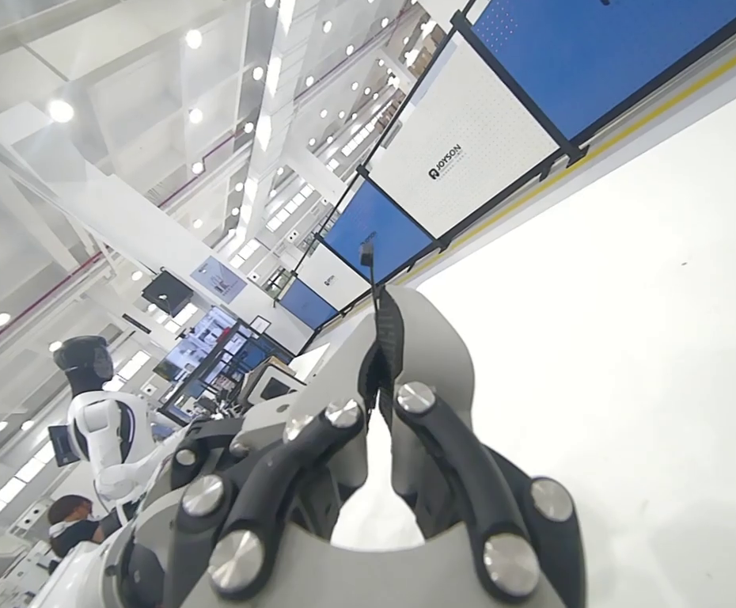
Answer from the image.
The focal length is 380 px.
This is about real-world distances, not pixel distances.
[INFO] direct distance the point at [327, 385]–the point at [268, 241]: 6.9 m
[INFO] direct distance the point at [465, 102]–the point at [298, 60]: 5.1 m
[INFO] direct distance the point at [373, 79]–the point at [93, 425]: 6.9 m
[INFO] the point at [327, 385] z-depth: 0.1 m
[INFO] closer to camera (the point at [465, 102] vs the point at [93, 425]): the point at [93, 425]
